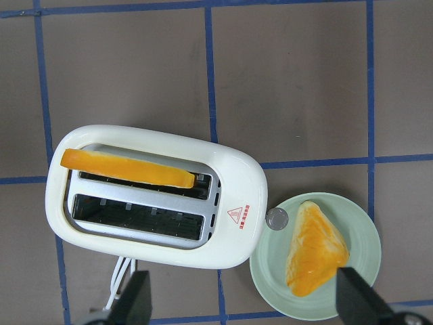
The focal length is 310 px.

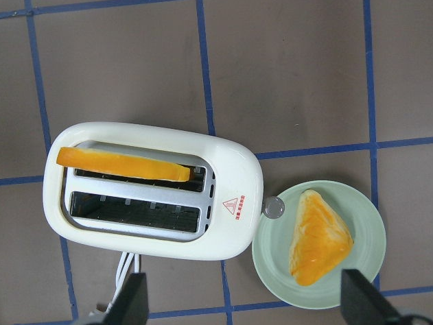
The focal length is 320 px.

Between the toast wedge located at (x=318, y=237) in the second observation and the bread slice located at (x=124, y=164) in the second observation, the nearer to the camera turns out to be the bread slice.
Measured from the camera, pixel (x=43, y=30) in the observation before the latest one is 17.7 in away.
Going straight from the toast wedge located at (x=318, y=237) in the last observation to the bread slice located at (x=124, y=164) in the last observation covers 12.2 in.
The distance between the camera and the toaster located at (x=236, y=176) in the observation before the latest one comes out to 12.3 in.
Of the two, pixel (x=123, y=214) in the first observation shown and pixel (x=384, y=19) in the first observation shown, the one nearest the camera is pixel (x=123, y=214) in the first observation shown.
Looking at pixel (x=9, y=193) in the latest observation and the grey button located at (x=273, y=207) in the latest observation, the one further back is pixel (x=9, y=193) in the latest observation.
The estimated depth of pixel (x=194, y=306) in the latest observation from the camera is 20.0 in.
